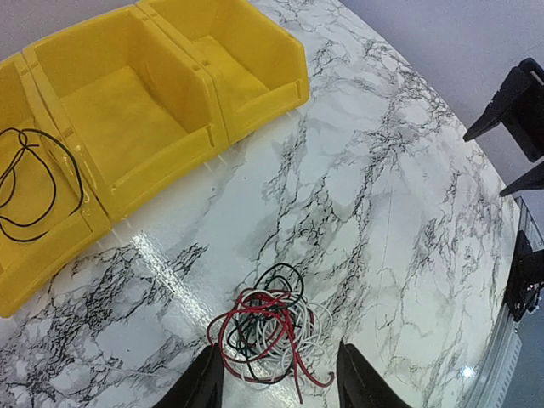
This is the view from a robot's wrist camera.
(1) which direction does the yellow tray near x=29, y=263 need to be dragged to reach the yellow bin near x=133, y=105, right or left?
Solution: right
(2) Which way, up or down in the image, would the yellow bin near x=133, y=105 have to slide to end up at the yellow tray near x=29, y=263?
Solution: down
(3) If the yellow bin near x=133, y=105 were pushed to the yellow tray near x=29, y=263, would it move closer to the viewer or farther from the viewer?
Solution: closer
